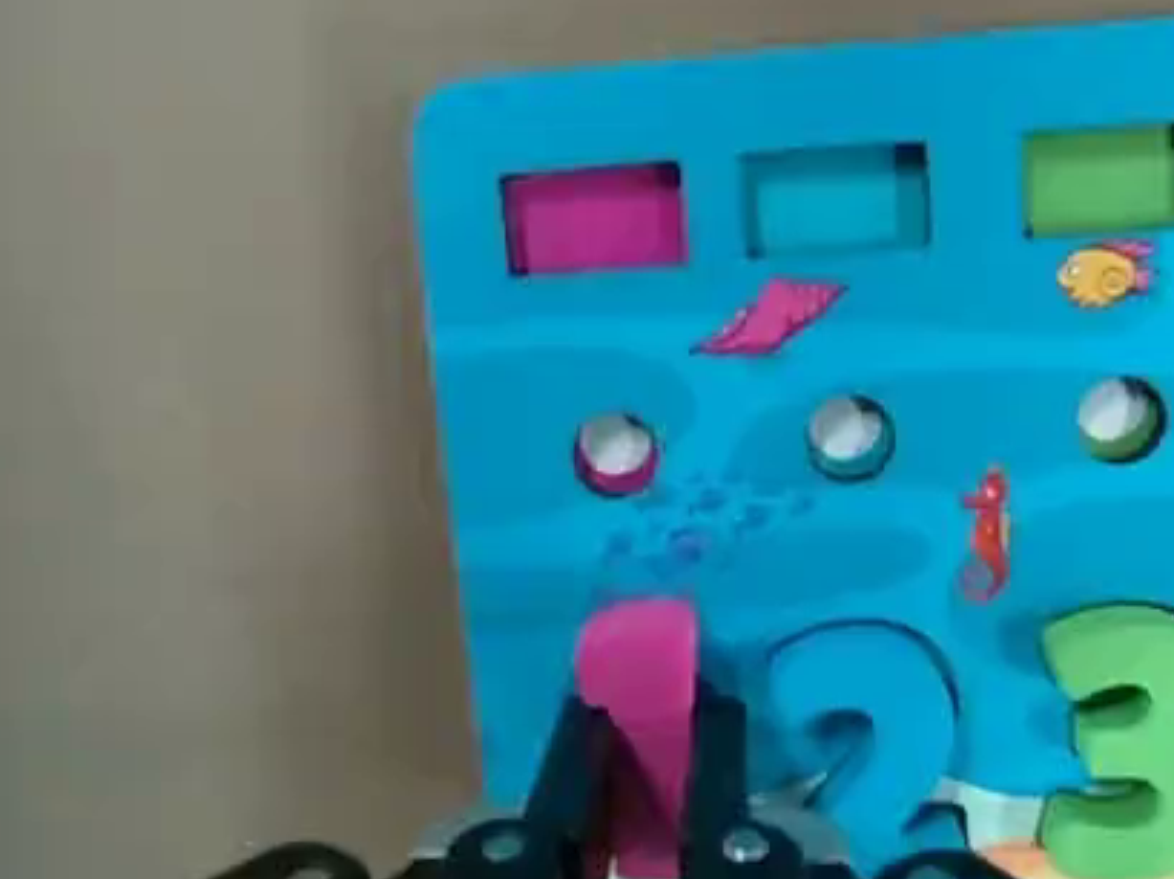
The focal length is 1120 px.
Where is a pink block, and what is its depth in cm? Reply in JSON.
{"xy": [638, 647], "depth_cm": 16.1}
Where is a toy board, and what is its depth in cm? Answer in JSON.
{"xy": [1109, 412], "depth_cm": 16.7}
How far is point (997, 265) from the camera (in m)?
0.162
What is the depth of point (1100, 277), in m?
0.161
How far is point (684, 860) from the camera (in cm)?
11.5
